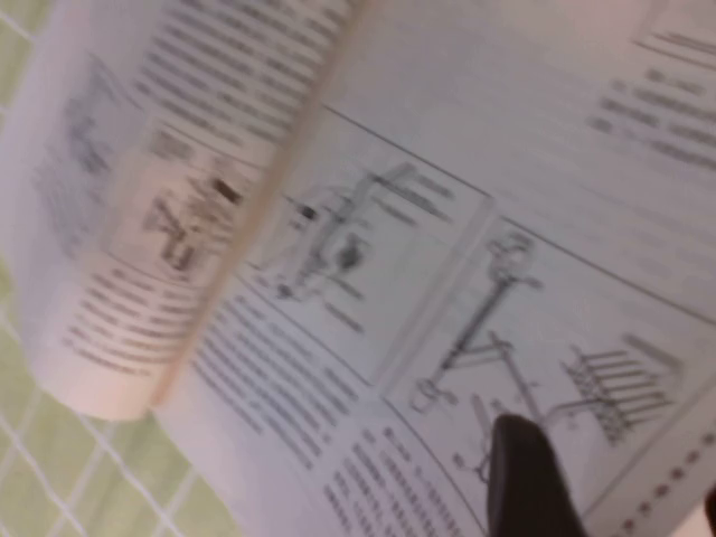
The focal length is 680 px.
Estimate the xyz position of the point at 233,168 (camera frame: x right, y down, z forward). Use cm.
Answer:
(-3.9, -3.7, 21.7)

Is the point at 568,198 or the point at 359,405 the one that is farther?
the point at 359,405

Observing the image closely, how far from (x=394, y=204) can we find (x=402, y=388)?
0.055m

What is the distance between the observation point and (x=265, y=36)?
20.5 cm

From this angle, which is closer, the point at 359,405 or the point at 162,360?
the point at 359,405

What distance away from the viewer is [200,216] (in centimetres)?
22.0

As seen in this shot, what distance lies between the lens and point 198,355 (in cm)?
24.0

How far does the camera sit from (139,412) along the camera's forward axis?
24.6 centimetres

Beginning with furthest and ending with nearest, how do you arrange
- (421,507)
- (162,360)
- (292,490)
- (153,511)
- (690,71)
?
1. (153,511)
2. (162,360)
3. (292,490)
4. (421,507)
5. (690,71)

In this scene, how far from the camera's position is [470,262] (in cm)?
19.0

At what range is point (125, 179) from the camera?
0.224 m

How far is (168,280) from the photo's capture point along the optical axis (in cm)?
22.5

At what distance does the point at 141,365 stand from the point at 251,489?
57mm

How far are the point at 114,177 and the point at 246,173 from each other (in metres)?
0.045

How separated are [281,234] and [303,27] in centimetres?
6.4

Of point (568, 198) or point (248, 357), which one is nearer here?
point (568, 198)

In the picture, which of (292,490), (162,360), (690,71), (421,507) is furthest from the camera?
(162,360)

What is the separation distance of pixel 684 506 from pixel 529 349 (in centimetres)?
5.0

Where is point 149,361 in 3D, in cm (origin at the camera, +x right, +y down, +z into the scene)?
(-7.2, 2.7, 23.6)

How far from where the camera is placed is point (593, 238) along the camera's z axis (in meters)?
0.173

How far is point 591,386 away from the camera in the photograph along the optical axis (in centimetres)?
16.9

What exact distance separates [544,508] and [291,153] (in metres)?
0.163

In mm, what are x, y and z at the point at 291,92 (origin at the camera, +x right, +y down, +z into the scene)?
(-20, -60, 213)
